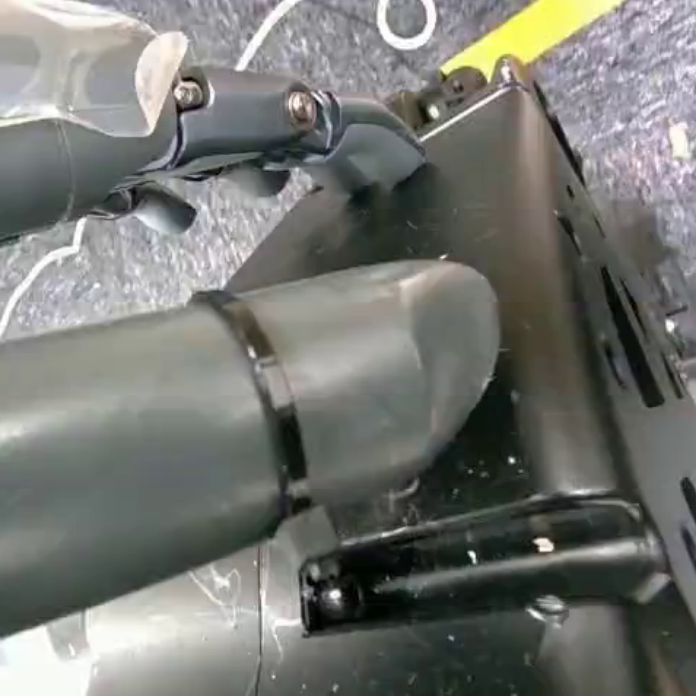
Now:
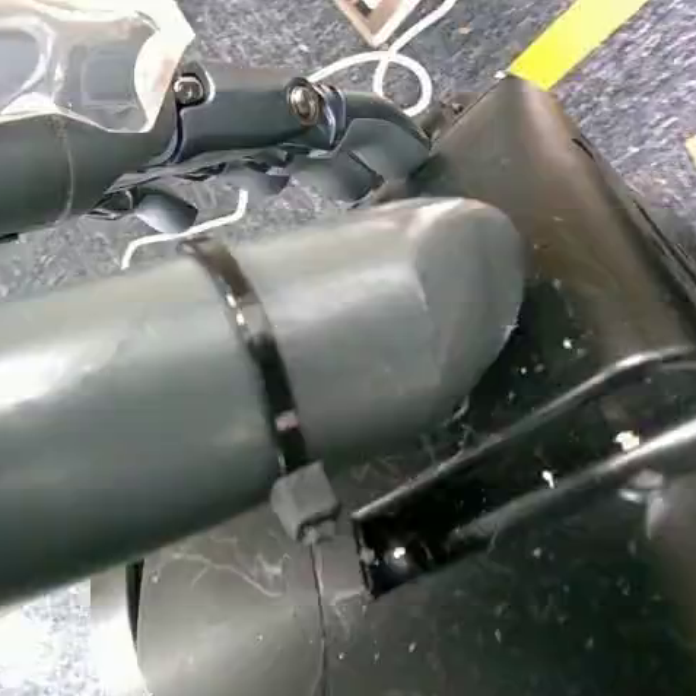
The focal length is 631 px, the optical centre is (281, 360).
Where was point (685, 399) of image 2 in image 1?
[598, 526]
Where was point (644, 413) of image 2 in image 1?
[564, 530]
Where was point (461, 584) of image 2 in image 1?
[384, 646]
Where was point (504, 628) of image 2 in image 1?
[413, 694]
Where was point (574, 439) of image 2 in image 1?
[500, 535]
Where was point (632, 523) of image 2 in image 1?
[532, 637]
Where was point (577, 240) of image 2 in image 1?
[541, 356]
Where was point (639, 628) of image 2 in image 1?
out of view
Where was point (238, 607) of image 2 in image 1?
[186, 605]
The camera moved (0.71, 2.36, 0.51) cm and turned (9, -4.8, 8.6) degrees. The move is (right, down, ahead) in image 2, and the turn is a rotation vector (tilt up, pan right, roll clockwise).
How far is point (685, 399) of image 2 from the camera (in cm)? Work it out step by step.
Match in image 1: (598, 526)
Lens distortion: small
Corrected for the turn = (598, 526) rotated by (-9, 4.8, -8.6) degrees = (718, 589)
Shift in y = 589 − 399 = 190 px
Pixels from centre = 589 − 360 = 229 px
Depth = (focal length × move down − pixels from centre × move ahead) / shift = (631 × 2.36 − 229 × 0.51) / 190 = (1489.16 − 116.79) / 190 = 1372.37 / 190 = 7.2 cm
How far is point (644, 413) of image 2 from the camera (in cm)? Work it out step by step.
Match in image 1: (564, 530)
Lens distortion: small
Corrected for the turn = (564, 530) rotated by (-9, 4.8, -8.6) degrees = (680, 598)
Shift in y = 598 − 413 = 185 px
Pixels from centre = 598 − 360 = 238 px
Depth = (focal length × move down − pixels from centre × move ahead) / shift = (631 × 2.36 − 238 × 0.51) / 185 = (1489.16 − 121.38) / 185 = 1367.78 / 185 = 7.4 cm
